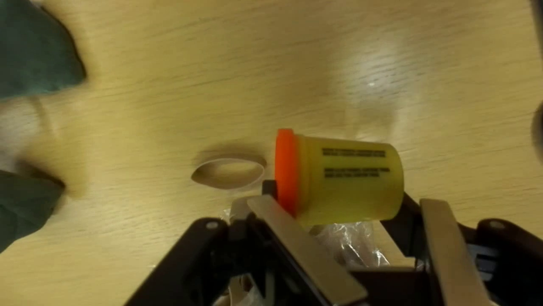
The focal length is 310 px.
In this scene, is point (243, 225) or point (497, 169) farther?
point (497, 169)

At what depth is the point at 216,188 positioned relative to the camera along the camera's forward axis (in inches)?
9.07

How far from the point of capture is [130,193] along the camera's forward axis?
0.25m

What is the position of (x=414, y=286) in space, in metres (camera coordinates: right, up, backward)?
(0.040, -0.037, -0.087)

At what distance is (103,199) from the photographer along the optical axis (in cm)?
25.6

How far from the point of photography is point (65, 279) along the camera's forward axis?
296 millimetres

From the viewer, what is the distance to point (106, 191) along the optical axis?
253mm

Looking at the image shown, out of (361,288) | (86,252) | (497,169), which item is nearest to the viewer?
(361,288)

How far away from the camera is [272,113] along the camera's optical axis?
0.21 meters

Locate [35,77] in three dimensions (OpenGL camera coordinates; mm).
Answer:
(-154, 50, -202)

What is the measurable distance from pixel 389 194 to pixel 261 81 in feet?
0.37

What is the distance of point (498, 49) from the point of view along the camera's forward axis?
18.6 centimetres

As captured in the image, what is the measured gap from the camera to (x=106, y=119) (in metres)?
0.23

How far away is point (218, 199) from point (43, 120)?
0.14m

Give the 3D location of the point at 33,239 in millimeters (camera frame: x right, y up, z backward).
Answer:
(-216, -76, -281)

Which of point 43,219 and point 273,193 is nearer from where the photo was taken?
point 273,193

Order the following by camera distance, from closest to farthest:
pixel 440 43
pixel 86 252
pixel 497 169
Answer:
1. pixel 440 43
2. pixel 497 169
3. pixel 86 252

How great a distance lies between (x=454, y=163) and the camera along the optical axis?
0.21 meters

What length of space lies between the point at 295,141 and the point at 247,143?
0.308 ft

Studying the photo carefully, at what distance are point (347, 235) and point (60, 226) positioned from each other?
0.801ft

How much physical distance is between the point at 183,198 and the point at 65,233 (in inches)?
4.75

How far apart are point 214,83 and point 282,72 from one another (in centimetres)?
4.6

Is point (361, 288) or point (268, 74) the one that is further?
point (268, 74)
